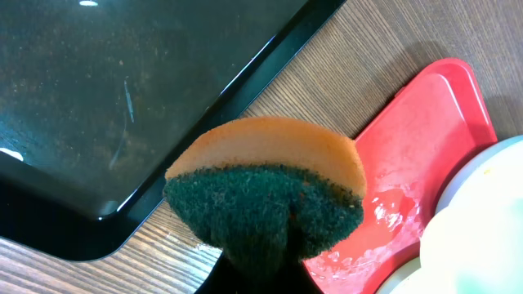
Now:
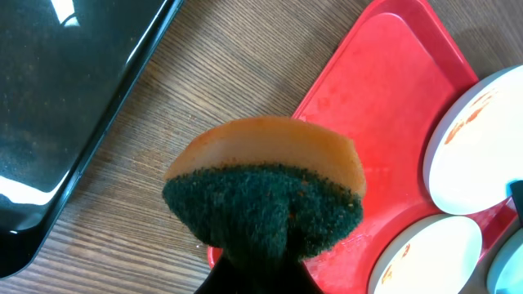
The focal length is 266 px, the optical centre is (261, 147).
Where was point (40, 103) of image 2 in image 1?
[144, 107]
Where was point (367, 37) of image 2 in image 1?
[416, 91]
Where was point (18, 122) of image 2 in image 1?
[122, 121]
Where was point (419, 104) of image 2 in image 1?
[444, 153]
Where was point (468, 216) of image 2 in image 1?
hidden
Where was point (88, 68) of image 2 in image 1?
[191, 83]
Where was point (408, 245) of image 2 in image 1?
[411, 276]
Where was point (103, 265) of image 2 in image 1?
[152, 257]
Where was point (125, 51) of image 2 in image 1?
[225, 74]
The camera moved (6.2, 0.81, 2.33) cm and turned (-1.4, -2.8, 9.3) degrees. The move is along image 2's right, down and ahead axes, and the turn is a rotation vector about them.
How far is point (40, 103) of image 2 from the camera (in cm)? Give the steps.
Match in image 1: (144, 107)
Lens distortion: small
Without the rotation = (144, 107) rotated by (1.4, 2.8, -9.3) degrees = (154, 119)
Shift in x = 154 - 40 = 114 px
Pixels from centre = 154 - 261 = -107 px
Depth = (focal length × move right - pixels from centre × move ahead) / shift = (266 × 6.2 - (-107) × 2.33) / 114 = (1649.2 - (-249.31)) / 114 = 1898.51 / 114 = 16.7 cm
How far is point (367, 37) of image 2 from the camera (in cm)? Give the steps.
Match in image 1: (416, 91)
Lens distortion: small
Without the rotation = (416, 91) rotated by (1.4, 2.8, -9.3) degrees = (423, 56)
Shift in x = 423 - 367 = 56 px
Pixels from centre = 423 - 261 = 162 px
Depth = (focal length × move right - pixels from centre × move ahead) / shift = (266 × 6.2 - 162 × 2.33) / 56 = (1649.2 - 377.46) / 56 = 1271.74 / 56 = 22.7 cm
